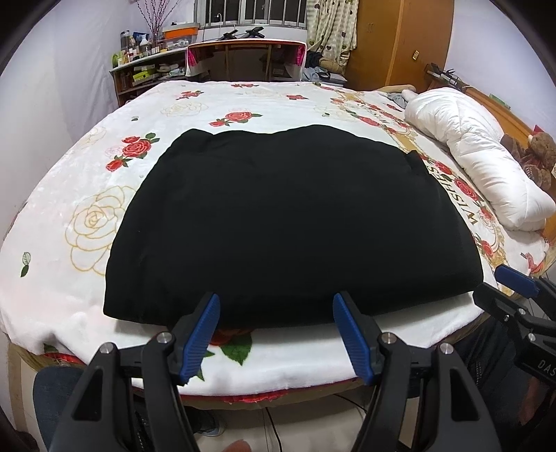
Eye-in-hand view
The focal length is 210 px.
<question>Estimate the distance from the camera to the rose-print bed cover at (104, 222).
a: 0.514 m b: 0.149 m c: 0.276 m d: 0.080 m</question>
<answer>c</answer>
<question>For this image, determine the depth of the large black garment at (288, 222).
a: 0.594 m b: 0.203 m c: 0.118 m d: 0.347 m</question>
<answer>b</answer>
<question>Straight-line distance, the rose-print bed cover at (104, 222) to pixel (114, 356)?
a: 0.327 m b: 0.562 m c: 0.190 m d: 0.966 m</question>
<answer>a</answer>
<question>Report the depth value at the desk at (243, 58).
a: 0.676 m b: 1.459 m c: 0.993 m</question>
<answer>b</answer>
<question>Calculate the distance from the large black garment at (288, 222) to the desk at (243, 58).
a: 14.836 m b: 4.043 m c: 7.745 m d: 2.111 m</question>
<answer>d</answer>
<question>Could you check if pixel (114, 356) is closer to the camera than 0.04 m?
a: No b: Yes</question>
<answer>a</answer>
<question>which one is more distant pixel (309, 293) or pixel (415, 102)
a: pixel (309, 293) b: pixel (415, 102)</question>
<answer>b</answer>
